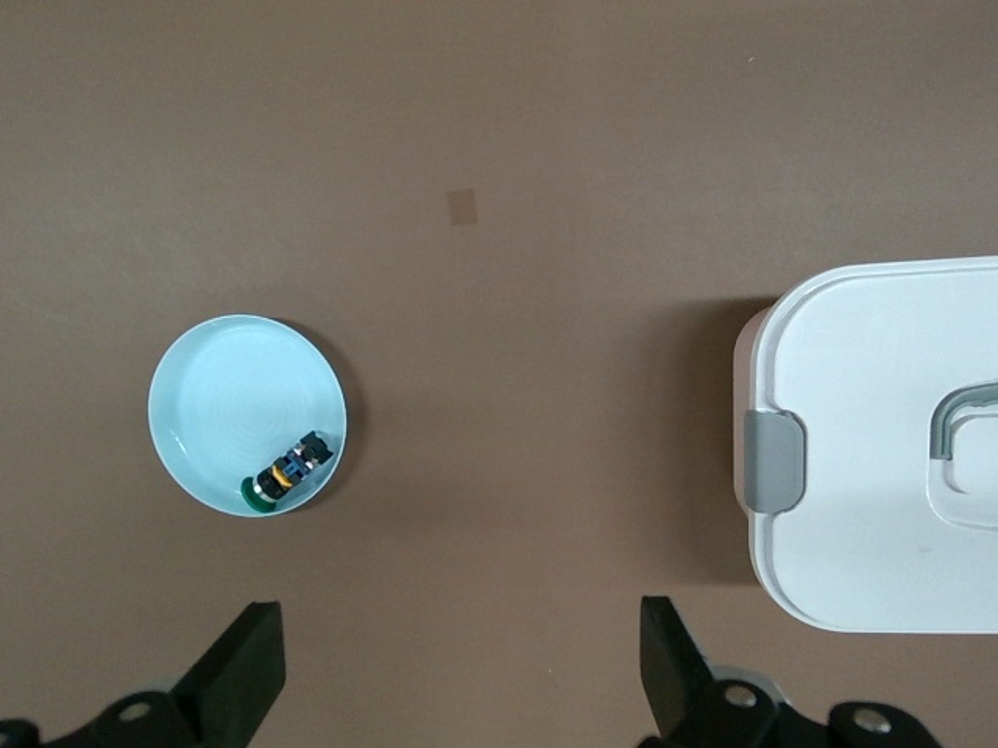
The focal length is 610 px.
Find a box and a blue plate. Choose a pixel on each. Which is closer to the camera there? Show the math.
Box: at (872, 452), depth ≈ 37.0 cm
Blue plate: at (219, 405), depth ≈ 55.9 cm
Comparison: 37.0 < 55.9
Closer to the camera: box
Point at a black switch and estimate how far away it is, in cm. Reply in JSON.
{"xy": [286, 471], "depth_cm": 52.2}
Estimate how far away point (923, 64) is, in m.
0.476
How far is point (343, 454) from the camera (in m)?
0.556
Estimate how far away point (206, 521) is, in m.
0.577
